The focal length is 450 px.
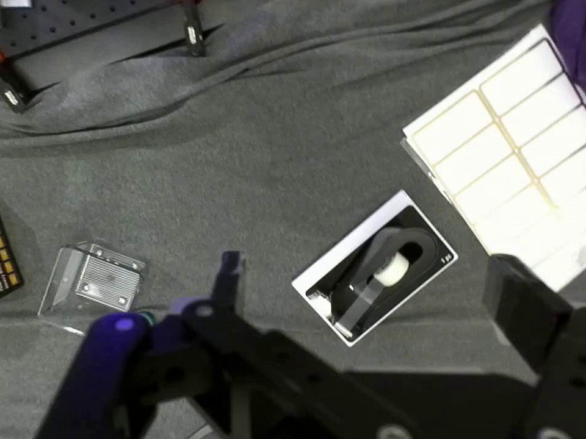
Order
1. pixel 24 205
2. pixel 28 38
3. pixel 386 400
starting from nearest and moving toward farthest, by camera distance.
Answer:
pixel 386 400, pixel 28 38, pixel 24 205

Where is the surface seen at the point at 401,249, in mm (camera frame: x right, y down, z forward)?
(133, 36, 550)

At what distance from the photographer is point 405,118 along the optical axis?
595mm

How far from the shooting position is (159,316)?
618mm

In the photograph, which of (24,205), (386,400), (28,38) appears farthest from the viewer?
(24,205)

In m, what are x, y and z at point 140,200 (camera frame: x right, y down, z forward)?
(-0.202, -0.025, 0.590)

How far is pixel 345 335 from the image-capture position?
626mm

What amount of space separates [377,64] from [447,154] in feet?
0.49

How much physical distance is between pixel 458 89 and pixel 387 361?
1.274 ft

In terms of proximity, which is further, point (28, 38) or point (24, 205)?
point (24, 205)

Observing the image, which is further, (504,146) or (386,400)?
(504,146)

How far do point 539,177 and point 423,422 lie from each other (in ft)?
2.04

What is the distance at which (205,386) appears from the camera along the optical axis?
0.12 m

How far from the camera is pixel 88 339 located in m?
0.10

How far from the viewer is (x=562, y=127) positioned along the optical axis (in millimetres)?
598

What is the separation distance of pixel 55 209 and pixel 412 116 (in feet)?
1.60

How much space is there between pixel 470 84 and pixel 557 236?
0.809 feet

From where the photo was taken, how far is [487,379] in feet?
0.31

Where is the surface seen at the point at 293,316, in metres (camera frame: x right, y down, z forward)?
(0.000, 0.137, 0.632)

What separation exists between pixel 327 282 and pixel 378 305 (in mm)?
77

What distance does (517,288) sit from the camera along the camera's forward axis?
141 mm

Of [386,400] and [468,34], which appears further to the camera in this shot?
[468,34]

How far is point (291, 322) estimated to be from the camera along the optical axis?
2.078 ft
